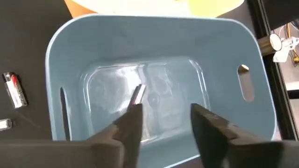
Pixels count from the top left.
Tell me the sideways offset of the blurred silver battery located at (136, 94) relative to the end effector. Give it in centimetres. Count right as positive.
-3.4
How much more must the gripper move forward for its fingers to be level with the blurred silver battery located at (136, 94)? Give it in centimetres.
15.7
